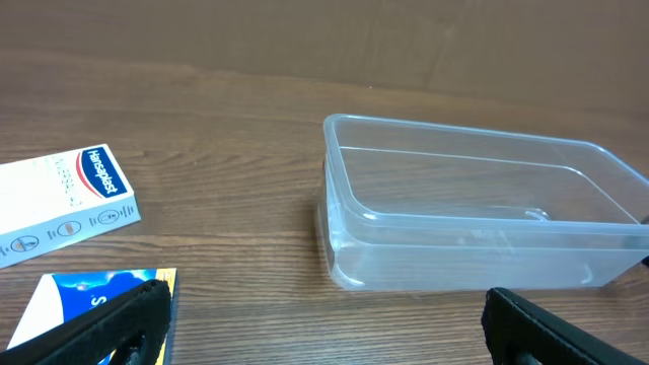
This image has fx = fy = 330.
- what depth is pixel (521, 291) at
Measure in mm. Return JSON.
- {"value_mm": 311}
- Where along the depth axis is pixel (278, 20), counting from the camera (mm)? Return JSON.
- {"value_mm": 528}
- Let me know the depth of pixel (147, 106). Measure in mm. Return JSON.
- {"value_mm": 431}
